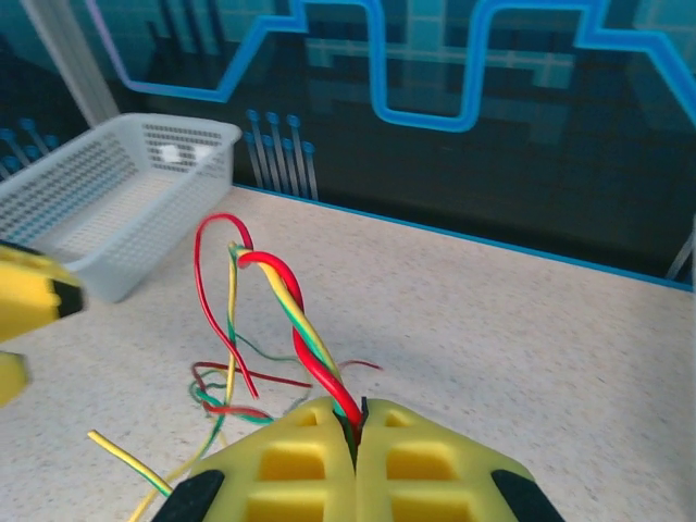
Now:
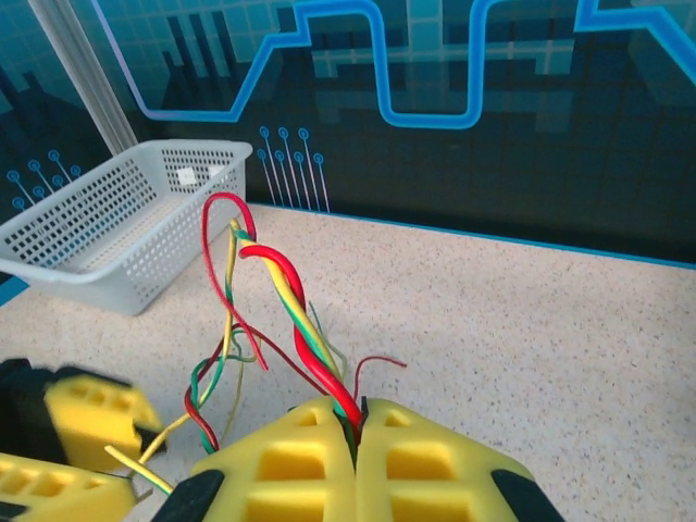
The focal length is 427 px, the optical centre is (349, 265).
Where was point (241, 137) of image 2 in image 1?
[229, 118]
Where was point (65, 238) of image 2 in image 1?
[41, 215]
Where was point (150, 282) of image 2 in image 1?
[132, 269]
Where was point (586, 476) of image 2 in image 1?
[549, 487]
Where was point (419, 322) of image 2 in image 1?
[401, 325]
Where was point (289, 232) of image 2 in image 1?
[275, 220]
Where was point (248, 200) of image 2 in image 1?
[233, 183]
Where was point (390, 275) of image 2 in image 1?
[375, 274]
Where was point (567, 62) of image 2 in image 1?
[565, 77]
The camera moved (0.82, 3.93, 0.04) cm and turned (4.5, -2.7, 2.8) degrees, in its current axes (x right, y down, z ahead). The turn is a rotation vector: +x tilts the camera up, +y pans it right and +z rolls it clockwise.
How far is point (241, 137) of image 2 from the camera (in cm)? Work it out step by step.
In image 1: (229, 118)
Lens distortion: small
Without the rotation = (229, 118) rotated by (-4.5, 2.7, -2.8) degrees = (247, 161)
Parallax in y = 161 - 137 = 24 px
Pixels from centre = 161 - 265 = -104 px
Depth = (focal length * move down - pixels from centre * move ahead) / parallax = (427 * 3.93 - (-104) * 0.04) / 24 = (1678.11 - (-4.16)) / 24 = 1682.27 / 24 = 70.1 cm
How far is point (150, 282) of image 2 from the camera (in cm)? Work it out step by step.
In image 1: (132, 269)
Lens distortion: small
Without the rotation = (132, 269) rotated by (-4.5, 2.7, -2.8) degrees = (157, 312)
Parallax in y = 312 - 282 = 30 px
Pixels from centre = 312 - 265 = 47 px
Depth = (focal length * move down - pixels from centre * move ahead) / parallax = (427 * 3.93 - 47 * 0.04) / 30 = (1678.11 - 1.88) / 30 = 1676.23 / 30 = 55.9 cm
